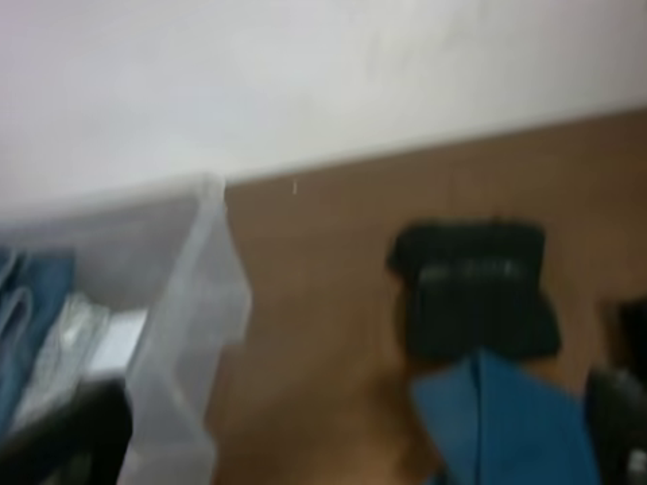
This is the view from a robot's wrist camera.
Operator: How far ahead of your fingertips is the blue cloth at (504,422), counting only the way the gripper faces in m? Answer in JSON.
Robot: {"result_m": 0.107}
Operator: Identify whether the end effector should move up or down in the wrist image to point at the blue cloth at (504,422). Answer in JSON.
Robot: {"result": "down"}
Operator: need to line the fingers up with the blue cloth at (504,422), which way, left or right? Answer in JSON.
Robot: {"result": "right"}
